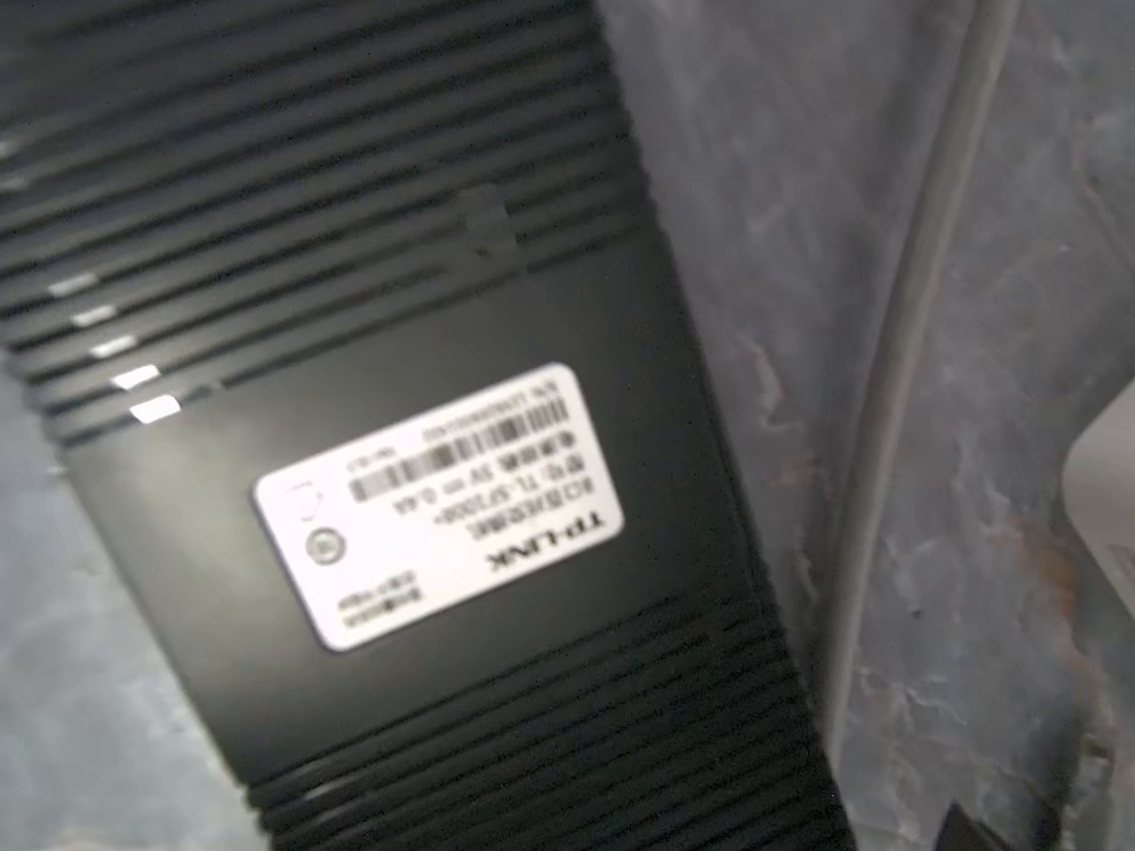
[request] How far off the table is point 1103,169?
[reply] ~0.000 m
